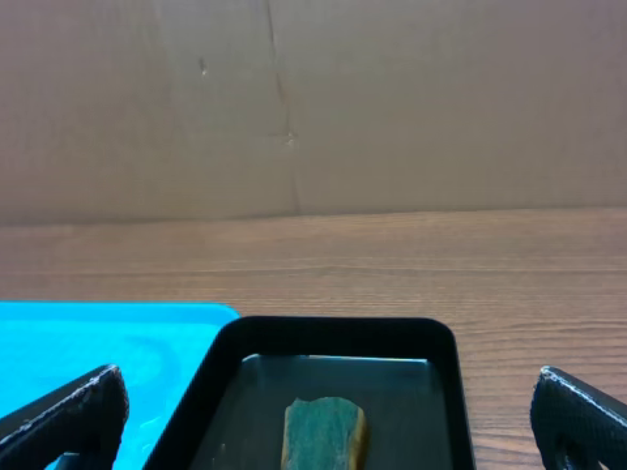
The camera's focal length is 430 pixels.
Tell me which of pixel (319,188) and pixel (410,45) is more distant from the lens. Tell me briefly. That's pixel (319,188).
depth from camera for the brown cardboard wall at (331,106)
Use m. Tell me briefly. The depth is 0.577 m.
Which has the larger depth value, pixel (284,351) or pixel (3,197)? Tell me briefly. I'd go with pixel (3,197).
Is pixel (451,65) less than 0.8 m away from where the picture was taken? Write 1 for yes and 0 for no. 1
